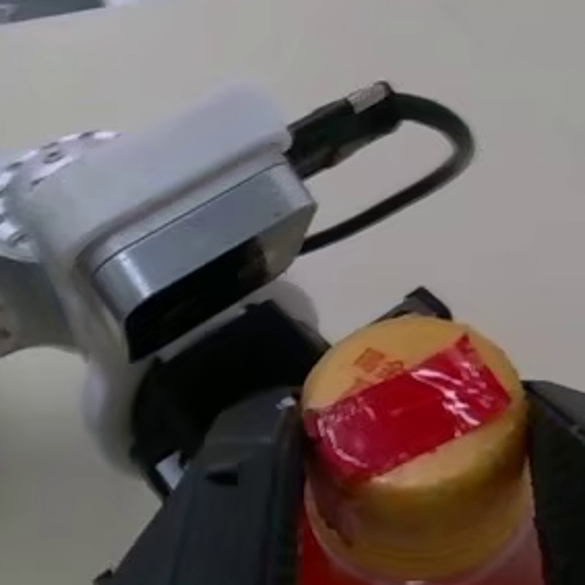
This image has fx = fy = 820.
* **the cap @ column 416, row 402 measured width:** 2.5 centimeters
